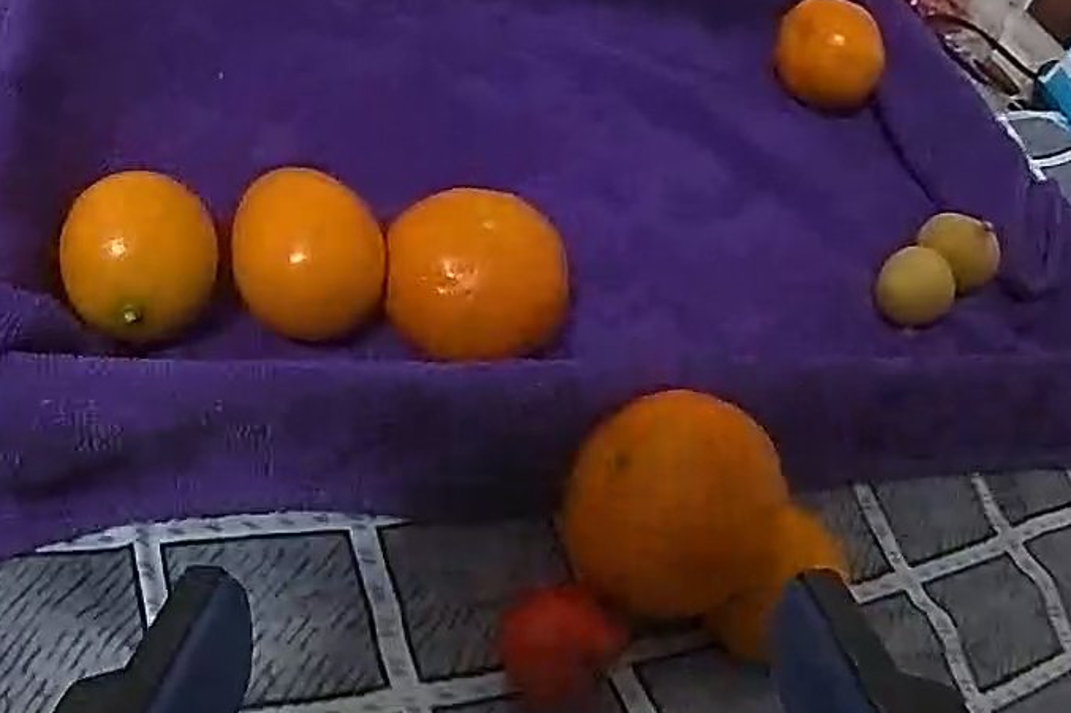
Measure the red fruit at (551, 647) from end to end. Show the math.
Physical span ≈ 2.2 cm
Edges: (513, 690), (594, 599)
Span in the image = √((594 − 513)² + (690 − 599)²) = 122 px
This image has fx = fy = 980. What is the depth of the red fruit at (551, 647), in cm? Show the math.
Depth = focal length × physical span ÷ span in the image = 980 × 2.2 ÷ 122 = 17.7 cm
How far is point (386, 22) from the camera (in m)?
0.299
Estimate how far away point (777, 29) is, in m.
0.359
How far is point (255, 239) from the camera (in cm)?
19.0
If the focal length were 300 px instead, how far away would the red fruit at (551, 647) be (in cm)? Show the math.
Depth = focal length × physical span ÷ span in the image = 300 × 2.2 ÷ 122 = 5.4 cm
